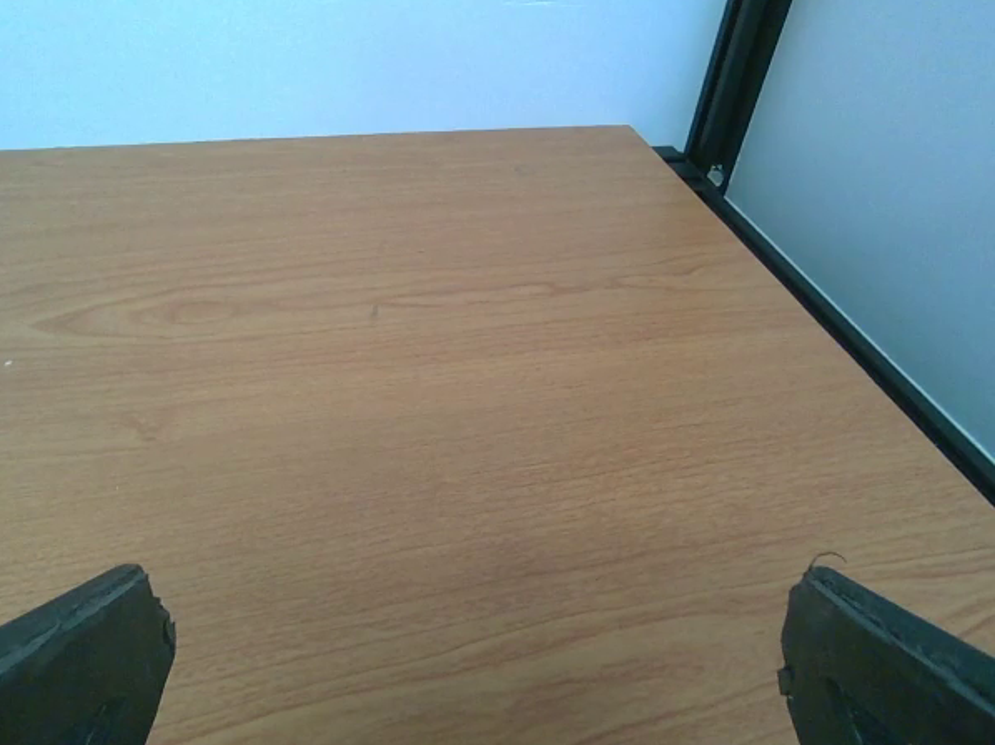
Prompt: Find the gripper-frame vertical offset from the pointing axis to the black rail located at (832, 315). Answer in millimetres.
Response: 67 mm down

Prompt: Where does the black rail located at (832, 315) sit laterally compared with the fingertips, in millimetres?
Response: 221 mm to the right

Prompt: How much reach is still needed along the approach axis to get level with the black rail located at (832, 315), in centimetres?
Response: 30.8 cm

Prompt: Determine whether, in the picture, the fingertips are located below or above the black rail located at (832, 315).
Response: below

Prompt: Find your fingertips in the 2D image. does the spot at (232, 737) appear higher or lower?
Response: lower

